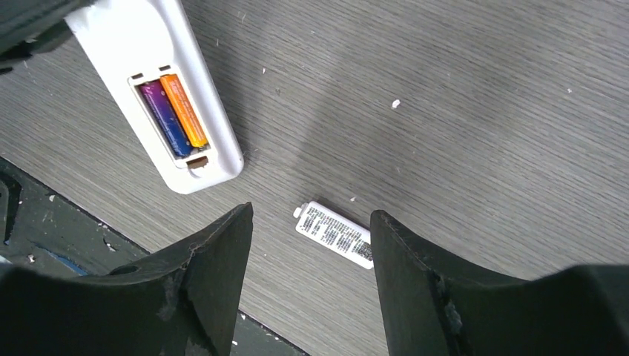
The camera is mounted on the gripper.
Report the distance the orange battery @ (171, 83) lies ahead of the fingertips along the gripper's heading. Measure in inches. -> Approximately 2.4 in.
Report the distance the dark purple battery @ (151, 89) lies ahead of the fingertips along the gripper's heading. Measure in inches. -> Approximately 2.4 in.
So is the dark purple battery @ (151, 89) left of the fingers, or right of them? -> Left.
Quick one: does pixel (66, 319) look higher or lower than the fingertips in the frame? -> Lower.
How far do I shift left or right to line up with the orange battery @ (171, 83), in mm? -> Left 73 mm.
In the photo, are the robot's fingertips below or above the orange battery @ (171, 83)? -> Below.
